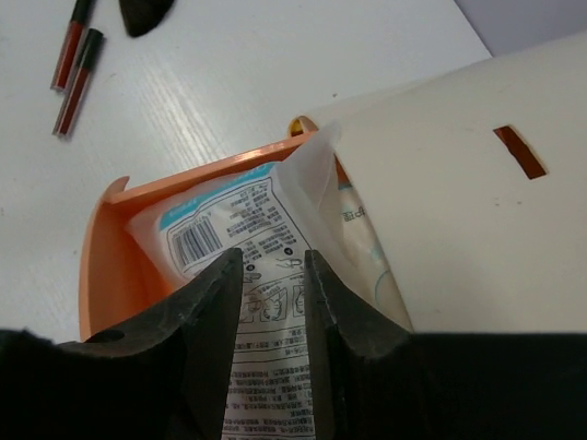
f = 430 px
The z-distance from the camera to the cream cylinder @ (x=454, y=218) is 13 centimeters.
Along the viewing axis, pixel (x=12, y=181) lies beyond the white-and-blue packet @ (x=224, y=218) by 22 centimeters.
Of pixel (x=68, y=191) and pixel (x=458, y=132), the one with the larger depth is pixel (x=68, y=191).
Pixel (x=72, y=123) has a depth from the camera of 38 centimeters.
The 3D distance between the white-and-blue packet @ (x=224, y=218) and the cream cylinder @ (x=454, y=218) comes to 8 centimeters.
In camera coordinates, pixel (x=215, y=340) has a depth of 10 centimeters.
